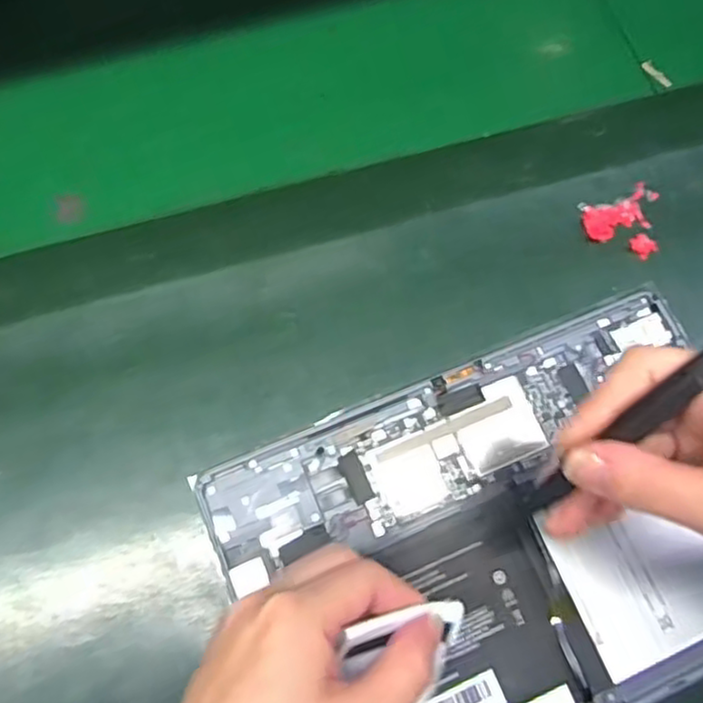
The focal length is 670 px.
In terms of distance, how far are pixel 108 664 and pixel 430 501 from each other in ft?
0.547

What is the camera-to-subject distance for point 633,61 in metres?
0.438

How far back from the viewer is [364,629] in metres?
0.251

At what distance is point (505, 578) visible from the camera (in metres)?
0.319

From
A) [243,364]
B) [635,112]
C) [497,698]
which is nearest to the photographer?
[497,698]

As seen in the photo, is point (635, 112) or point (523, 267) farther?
point (635, 112)

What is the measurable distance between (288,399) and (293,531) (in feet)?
0.219

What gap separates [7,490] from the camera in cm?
33.0

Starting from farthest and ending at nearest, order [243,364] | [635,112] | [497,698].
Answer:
[635,112]
[243,364]
[497,698]

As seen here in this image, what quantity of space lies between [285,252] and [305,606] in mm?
189

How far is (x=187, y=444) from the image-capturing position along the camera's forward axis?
1.124 feet

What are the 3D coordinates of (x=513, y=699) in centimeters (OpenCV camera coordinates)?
(7.0, 15.1, 30.5)

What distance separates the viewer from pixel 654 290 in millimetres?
369

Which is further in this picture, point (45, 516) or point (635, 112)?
point (635, 112)

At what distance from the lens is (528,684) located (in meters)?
0.308

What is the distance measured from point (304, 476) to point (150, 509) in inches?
3.13

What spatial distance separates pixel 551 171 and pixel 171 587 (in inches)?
11.99

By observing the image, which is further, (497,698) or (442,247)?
(442,247)

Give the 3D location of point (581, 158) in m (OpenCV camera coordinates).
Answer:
(0.136, -0.114, 0.397)

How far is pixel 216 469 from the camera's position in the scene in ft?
1.061

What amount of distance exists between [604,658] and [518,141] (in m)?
0.276

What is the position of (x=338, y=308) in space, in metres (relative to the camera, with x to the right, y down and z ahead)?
(-0.007, -0.023, 0.355)

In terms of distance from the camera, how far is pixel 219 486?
321mm
